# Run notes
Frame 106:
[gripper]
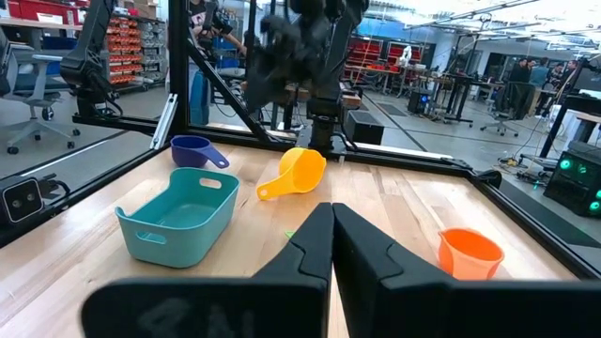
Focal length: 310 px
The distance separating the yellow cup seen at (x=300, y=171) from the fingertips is 42.1 cm.
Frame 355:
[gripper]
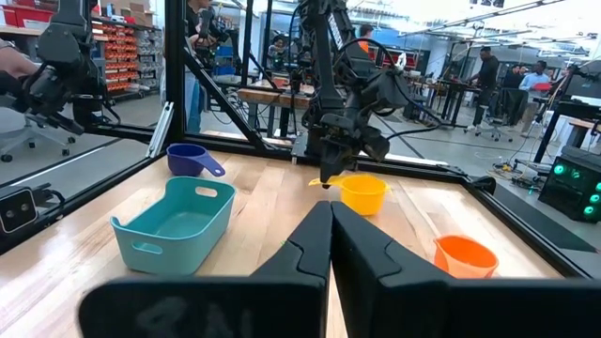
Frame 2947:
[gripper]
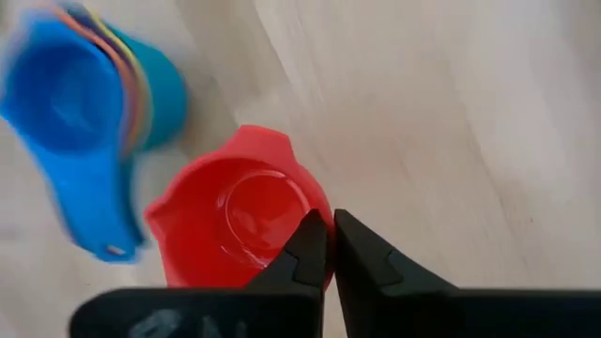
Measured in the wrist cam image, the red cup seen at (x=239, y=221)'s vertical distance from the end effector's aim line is 0.9 cm down.
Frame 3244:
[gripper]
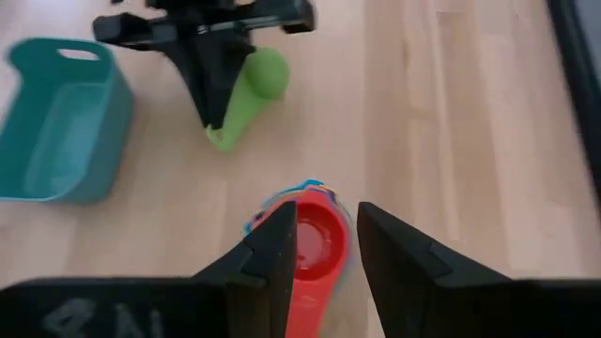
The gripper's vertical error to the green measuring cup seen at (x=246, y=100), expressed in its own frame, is 0.9 cm up.
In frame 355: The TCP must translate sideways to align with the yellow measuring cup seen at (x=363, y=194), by 9.8 cm right.
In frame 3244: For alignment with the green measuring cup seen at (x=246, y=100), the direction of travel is left.
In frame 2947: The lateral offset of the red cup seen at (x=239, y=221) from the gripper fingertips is 3.4 cm left.
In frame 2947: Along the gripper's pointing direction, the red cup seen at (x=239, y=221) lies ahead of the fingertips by 1.4 cm.
